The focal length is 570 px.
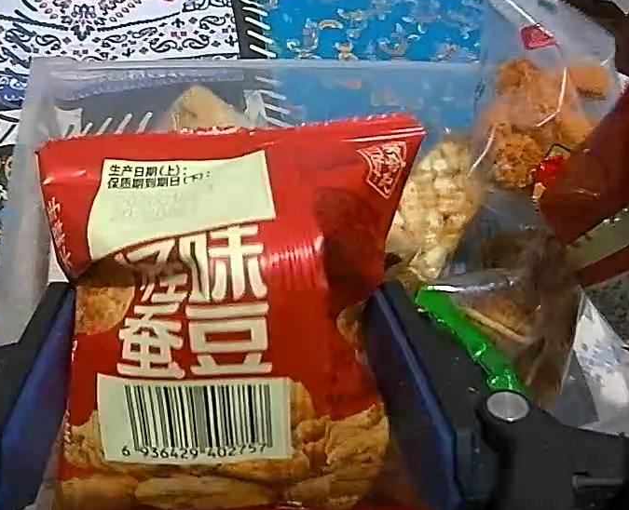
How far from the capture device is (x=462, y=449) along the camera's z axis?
74 mm

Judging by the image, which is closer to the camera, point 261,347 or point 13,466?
point 13,466

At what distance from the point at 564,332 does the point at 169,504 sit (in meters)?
0.155

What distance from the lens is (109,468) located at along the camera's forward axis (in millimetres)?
91

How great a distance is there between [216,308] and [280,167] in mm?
30

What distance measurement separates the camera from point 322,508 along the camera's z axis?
0.332 feet

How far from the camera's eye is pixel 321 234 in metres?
0.101

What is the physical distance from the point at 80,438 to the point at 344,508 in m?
0.050

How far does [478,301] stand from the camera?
0.188 metres

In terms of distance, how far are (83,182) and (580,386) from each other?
0.221 m

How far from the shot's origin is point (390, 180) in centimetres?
11.4

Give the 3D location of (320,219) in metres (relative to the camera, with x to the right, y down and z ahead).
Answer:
(0.001, -0.006, 0.103)

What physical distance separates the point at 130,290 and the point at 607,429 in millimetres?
217

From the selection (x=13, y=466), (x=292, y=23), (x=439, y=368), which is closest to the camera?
(x=13, y=466)

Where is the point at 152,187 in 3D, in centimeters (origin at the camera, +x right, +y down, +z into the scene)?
(-3.0, -1.2, 10.3)

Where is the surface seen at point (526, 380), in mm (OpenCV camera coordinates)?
(78, 48, 197)

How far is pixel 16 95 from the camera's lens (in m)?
0.256

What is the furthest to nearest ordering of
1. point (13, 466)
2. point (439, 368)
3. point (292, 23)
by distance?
point (292, 23), point (439, 368), point (13, 466)

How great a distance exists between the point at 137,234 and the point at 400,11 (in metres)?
0.304

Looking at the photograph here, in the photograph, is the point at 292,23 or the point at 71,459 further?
the point at 292,23

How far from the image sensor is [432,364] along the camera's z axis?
3.53 inches

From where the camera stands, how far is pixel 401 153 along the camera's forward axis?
0.377 feet

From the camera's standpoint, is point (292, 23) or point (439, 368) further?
point (292, 23)
